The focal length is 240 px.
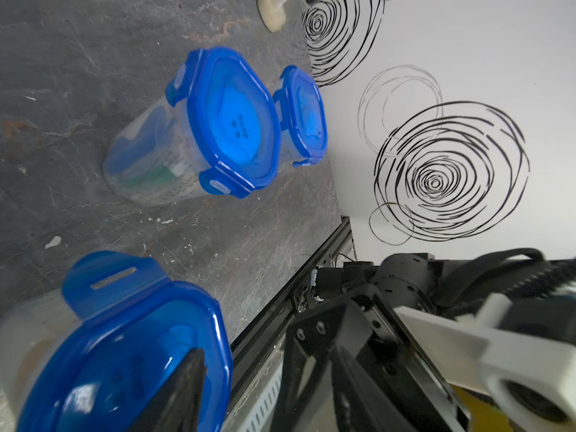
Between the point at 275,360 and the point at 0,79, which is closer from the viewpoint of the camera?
the point at 0,79

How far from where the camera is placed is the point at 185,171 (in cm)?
15.6

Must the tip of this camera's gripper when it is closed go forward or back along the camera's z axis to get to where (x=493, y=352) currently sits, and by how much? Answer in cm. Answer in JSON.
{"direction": "forward", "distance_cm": 1.8}

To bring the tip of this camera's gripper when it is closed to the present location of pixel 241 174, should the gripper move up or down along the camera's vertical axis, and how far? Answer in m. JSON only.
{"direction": "up", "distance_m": 0.076}

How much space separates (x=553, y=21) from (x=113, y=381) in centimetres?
79.5

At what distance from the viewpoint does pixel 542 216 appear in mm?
582

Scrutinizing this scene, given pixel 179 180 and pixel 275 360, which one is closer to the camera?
pixel 179 180

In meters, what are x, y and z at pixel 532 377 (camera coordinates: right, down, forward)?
(0.090, 0.056, 0.098)

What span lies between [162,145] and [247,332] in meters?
0.281

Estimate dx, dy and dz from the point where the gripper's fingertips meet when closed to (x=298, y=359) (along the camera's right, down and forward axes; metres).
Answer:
(0.015, 0.038, 0.067)

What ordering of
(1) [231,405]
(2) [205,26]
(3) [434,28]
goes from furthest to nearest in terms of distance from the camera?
(3) [434,28] → (2) [205,26] → (1) [231,405]

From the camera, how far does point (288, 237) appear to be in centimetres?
46.8

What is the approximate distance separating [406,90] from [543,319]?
63.4 cm

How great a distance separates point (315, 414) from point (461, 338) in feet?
0.272

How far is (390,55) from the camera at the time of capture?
2.038 ft

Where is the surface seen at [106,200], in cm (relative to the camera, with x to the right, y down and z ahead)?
(-16.7, -1.3, 20.6)

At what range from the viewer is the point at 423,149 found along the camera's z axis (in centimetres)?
64.4

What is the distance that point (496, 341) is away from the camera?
11.6 centimetres

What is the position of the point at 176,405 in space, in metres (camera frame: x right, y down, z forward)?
(-0.031, 0.048, 0.063)

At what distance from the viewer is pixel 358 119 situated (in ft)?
2.259

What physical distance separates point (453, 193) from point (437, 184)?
0.127 ft

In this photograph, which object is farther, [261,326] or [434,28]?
[434,28]

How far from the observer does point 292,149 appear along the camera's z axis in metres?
0.238

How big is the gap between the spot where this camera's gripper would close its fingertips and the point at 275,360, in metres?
0.337

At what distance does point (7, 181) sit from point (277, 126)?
7.79 inches

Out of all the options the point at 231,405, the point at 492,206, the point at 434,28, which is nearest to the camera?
the point at 231,405

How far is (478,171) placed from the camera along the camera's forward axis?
0.608 metres
